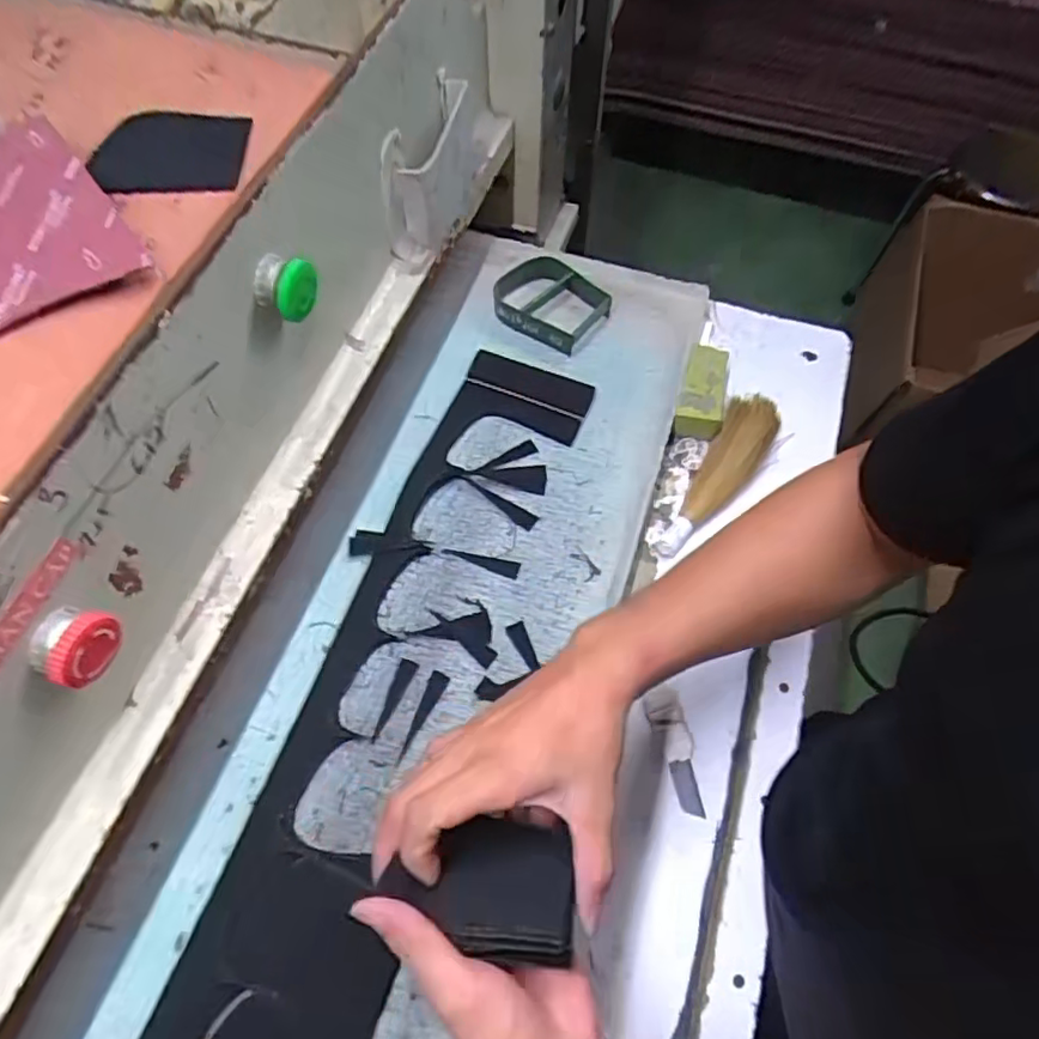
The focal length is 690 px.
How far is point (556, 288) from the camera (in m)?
0.697
